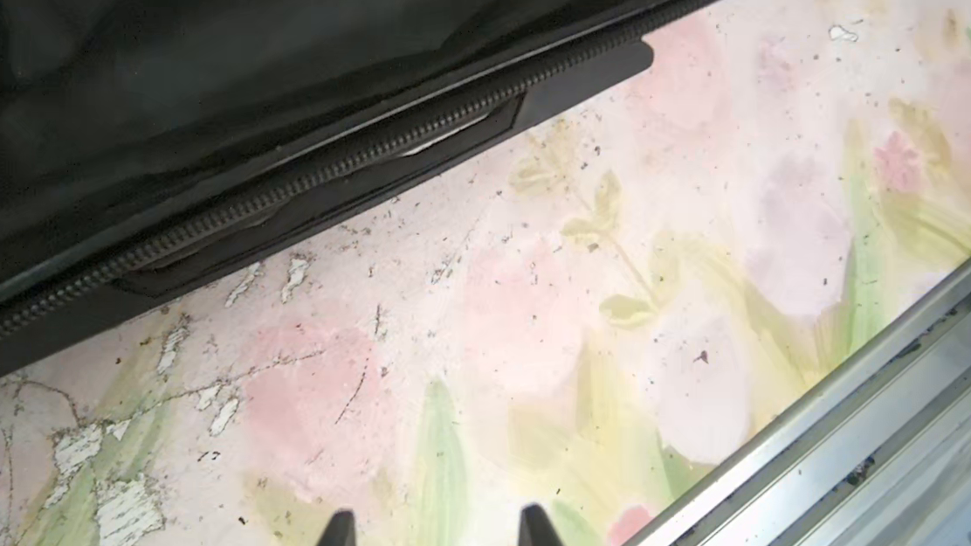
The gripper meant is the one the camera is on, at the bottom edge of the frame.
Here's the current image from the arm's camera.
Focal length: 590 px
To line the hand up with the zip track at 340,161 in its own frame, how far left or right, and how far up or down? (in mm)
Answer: The sideways and vertical offset from the gripper's axis to the zip track at 340,161 is 24 mm left and 35 mm up.
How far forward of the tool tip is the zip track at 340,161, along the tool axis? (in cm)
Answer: The gripper's remaining advance to be level with the zip track at 340,161 is 6.7 cm.
